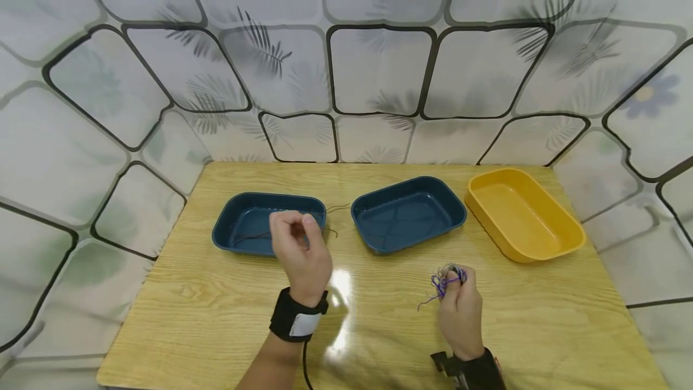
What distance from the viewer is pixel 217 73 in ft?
1.76

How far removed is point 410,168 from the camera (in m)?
0.75

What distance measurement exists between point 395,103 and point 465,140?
0.726 feet

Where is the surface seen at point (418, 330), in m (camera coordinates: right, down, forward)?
(0.141, 0.290, 0.499)

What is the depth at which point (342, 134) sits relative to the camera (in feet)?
2.19

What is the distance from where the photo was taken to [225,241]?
60.7cm

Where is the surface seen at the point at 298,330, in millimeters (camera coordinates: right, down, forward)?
(-59, 191, 328)

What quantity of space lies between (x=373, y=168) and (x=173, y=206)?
53.6 cm

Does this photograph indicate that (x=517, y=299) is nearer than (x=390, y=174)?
Yes

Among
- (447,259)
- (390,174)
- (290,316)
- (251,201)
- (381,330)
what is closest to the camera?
(290,316)

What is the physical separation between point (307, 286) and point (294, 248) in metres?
0.06

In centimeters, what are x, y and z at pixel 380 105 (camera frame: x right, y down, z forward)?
(7.8, -22.1, 58.1)

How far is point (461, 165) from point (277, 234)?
599 millimetres

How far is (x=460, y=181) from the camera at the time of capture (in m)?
0.69

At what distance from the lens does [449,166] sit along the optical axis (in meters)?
0.74

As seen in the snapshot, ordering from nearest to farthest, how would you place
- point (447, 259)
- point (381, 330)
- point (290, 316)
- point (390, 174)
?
point (290, 316) < point (381, 330) < point (447, 259) < point (390, 174)

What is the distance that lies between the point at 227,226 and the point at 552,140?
83.3cm

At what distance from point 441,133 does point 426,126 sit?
0.05 meters

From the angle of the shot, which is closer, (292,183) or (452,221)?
(452,221)

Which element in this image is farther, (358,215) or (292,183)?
(292,183)

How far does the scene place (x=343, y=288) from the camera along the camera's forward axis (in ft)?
1.81

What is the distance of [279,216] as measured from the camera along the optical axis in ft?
1.15

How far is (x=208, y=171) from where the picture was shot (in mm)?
774
